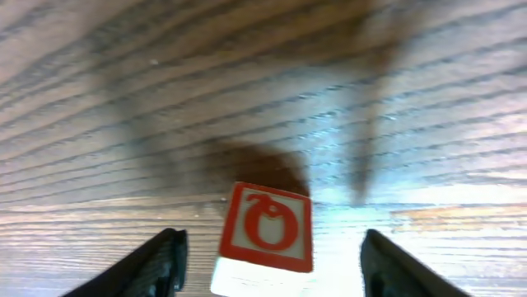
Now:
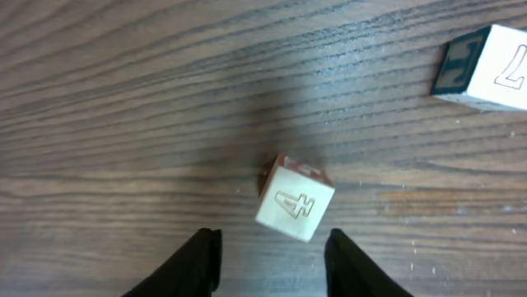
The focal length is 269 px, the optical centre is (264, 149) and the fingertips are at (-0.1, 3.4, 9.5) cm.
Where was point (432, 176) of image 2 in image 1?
[490, 191]
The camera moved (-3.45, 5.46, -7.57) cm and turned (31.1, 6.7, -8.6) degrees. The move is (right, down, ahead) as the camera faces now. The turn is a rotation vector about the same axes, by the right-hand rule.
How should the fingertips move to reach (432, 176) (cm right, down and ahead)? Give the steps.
Match in image 1: (490, 191)
Lens distortion: small
Corrected for the turn = (490, 191) rotated by (-31.1, -6.7, 8.6) degrees = (478, 403)
Parallax in y = 403 − 176 = 227 px
Pixels from centre = 403 − 149 = 254 px
Depth = (focal length × move down − pixels from centre × move ahead) ÷ parallax = (269 × 5.46 − 254 × (-7.57)) ÷ 227 = (1468.74 − (-1922.78)) ÷ 227 = 3391.52 ÷ 227 = 14.9 cm
Right of the camera = (x − centre x) × depth ÷ focal length = (432 − 264) × 14.9 ÷ 269 = 9.3 cm
Down from the camera = (y − centre y) × depth ÷ focal length = (176 − 149) × 14.9 ÷ 269 = 1.5 cm
From the fingertips = (right, down, depth) − fingertips = (9.3, 1.5, 14.9) − (-0.1, 3.4, 9.5) = (9.4, -1.9, 5.4) cm
Between the fingers? no
